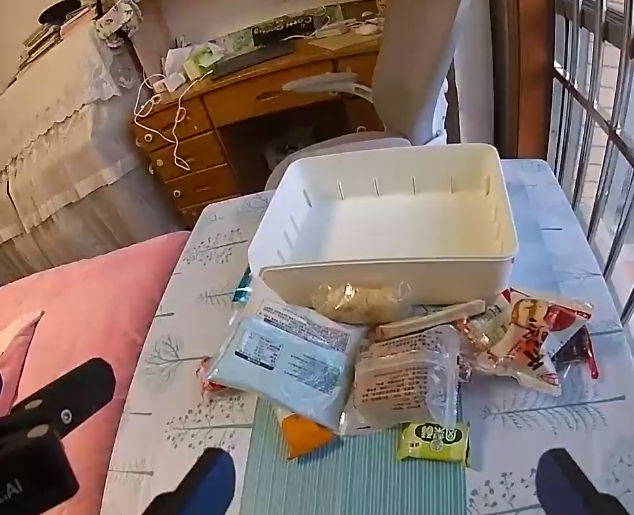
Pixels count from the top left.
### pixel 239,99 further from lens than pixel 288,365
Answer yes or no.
yes

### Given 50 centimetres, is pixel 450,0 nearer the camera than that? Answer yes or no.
no

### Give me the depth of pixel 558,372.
around 35.8 centimetres

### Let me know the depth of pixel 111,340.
around 81.9 centimetres

